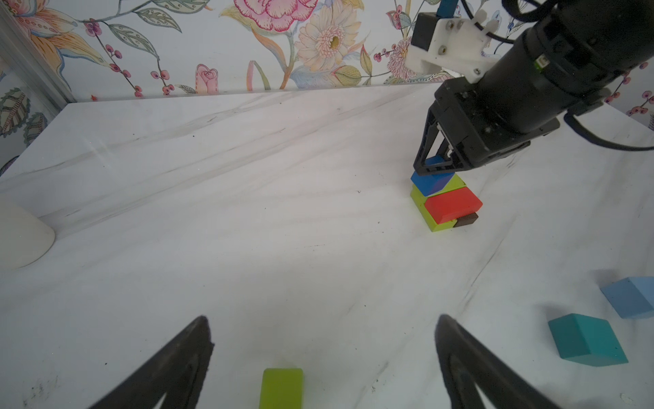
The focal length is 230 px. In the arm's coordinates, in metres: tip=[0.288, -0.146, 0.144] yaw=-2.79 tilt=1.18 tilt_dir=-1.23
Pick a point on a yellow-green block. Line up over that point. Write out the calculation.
Yellow-green block: pixel (282, 382)
Going straight down, the gripper lands at: (315, 372)
Gap right in the picture ≈ -0.025 m
Gap up in the picture ≈ -0.008 m
Picture right, in the arm's axes = (cos(yaw), sin(yaw)) = (cos(-2.79), sin(-2.79)) = (-0.939, -0.344)
Picture up, in the arm's axes = (-sin(yaw), cos(yaw)) = (0.344, -0.939)
Move = gap right · picture right + gap up · picture up = -0.025 · (-0.939, -0.344) + (-0.008) · (0.344, -0.939) = (0.021, 0.016) m
Goal = tip + move = (0.288, -0.146) + (0.021, 0.016) = (0.309, -0.130) m
Distance to move = √(0.021² + 0.016²) = 0.026 m
Already lined up (within 0.02 m)? 0.026 ≥ 0.02, so no
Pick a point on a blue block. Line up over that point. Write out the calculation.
Blue block: pixel (430, 183)
Going straight down, the gripper lands at: (315, 372)
Gap right in the picture ≈ 0.134 m
Gap up in the picture ≈ 0.169 m
Picture right, in the arm's axes = (cos(yaw), sin(yaw)) = (cos(-2.79), sin(-2.79)) = (-0.939, -0.344)
Picture up, in the arm's axes = (-sin(yaw), cos(yaw)) = (0.344, -0.939)
Move = gap right · picture right + gap up · picture up = 0.134 · (-0.939, -0.344) + 0.169 · (0.344, -0.939) = (-0.068, -0.205) m
Goal = tip + move = (0.288, -0.146) + (-0.068, -0.205) = (0.220, -0.351) m
Distance to move = √((-0.068)² + (-0.205)²) = 0.216 m
Already lined up (within 0.02 m)? 0.216 ≥ 0.02, so no
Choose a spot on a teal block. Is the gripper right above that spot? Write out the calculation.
Teal block: pixel (584, 335)
Going straight down, the gripper lands at: (315, 372)
Gap right in the picture ≈ 0.229 m
Gap up in the picture ≈ 0.020 m
Picture right, in the arm's axes = (cos(yaw), sin(yaw)) = (cos(-2.79), sin(-2.79)) = (-0.939, -0.344)
Picture up, in the arm's axes = (-sin(yaw), cos(yaw)) = (0.344, -0.939)
Move = gap right · picture right + gap up · picture up = 0.229 · (-0.939, -0.344) + 0.020 · (0.344, -0.939) = (-0.208, -0.098) m
Goal = tip + move = (0.288, -0.146) + (-0.208, -0.098) = (0.080, -0.244) m
Distance to move = √((-0.208)² + (-0.098)²) = 0.230 m
Lined up (within 0.02 m)? 0.230 ≥ 0.02, so no
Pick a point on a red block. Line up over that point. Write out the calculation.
Red block: pixel (453, 205)
Going straight down, the gripper lands at: (315, 372)
Gap right in the picture ≈ 0.163 m
Gap up in the picture ≈ 0.152 m
Picture right, in the arm's axes = (cos(yaw), sin(yaw)) = (cos(-2.79), sin(-2.79)) = (-0.939, -0.344)
Picture up, in the arm's axes = (-sin(yaw), cos(yaw)) = (0.344, -0.939)
Move = gap right · picture right + gap up · picture up = 0.163 · (-0.939, -0.344) + 0.152 · (0.344, -0.939) = (-0.101, -0.199) m
Goal = tip + move = (0.288, -0.146) + (-0.101, -0.199) = (0.187, -0.345) m
Distance to move = √((-0.101)² + (-0.199)²) = 0.223 m
Already lined up (within 0.02 m)? 0.223 ≥ 0.02, so no
